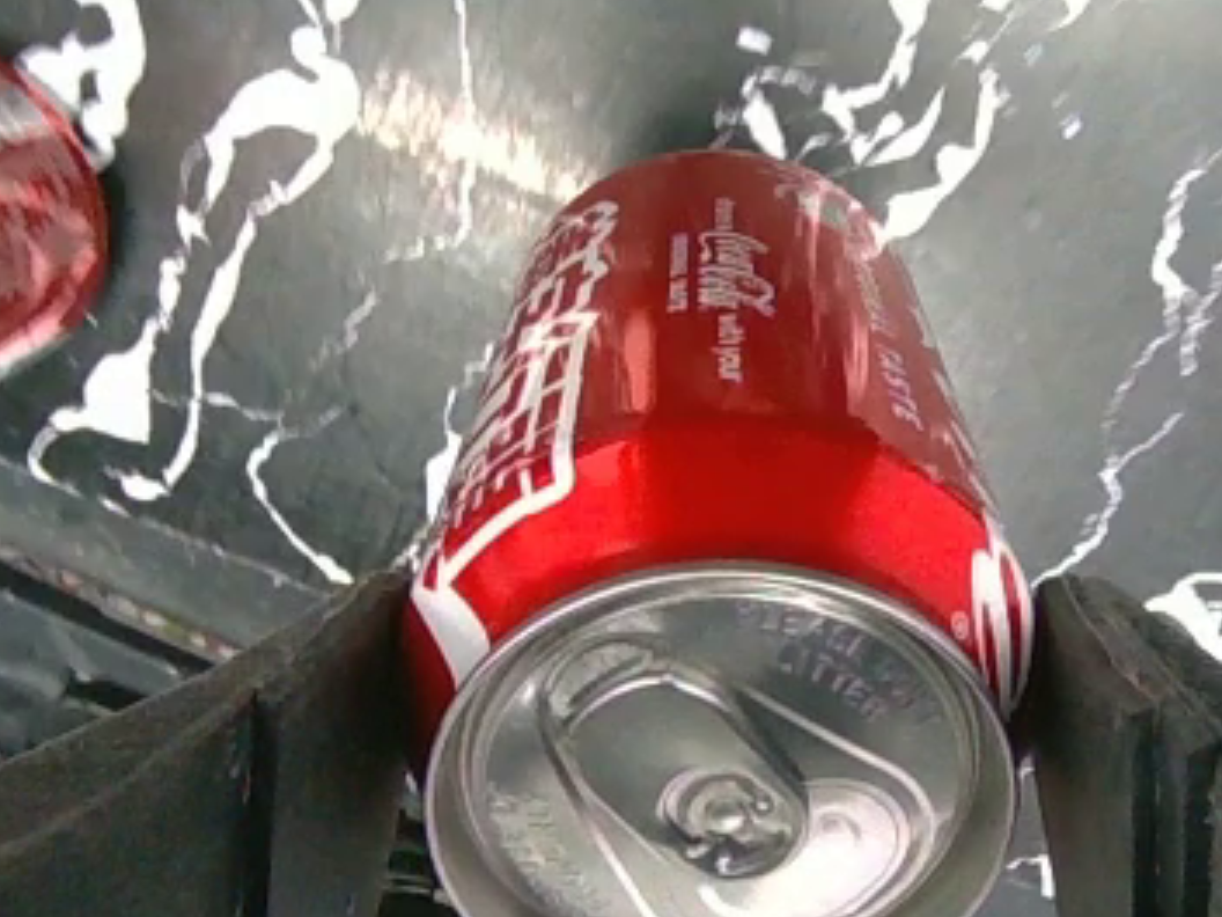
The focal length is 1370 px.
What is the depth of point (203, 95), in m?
0.26
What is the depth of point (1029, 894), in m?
0.34
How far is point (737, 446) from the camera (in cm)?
12.4
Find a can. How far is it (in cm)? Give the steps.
Location: (720, 606)
Edge pixels: (422, 562), (1031, 622)
Size in pixels = sqrt((1031 - 422)**2 + (622 - 562)**2) = 612 px
Physical size ~ 5.7 cm
Distance = focal length * physical size / size in pixels = 1370 * 5.7 / 612 = 12.8 cm
